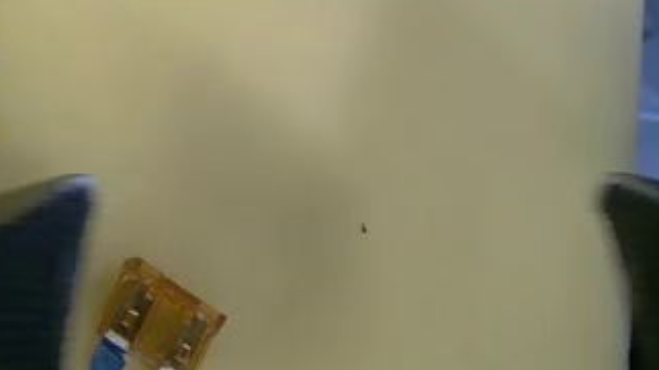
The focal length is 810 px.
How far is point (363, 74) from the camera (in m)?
0.17
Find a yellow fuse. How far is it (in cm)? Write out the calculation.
Location: (156, 324)
Edges: (103, 312), (197, 366)
Span in pixels = sqrt((197 - 103)^2 + (366 - 312)^2) = 108 px
Real span: about 1.6 cm
Depth = focal length * real span / span in pixels = 810 * 1.6 / 108 = 12.0 cm
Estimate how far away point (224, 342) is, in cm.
12.9
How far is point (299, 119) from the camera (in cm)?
15.7
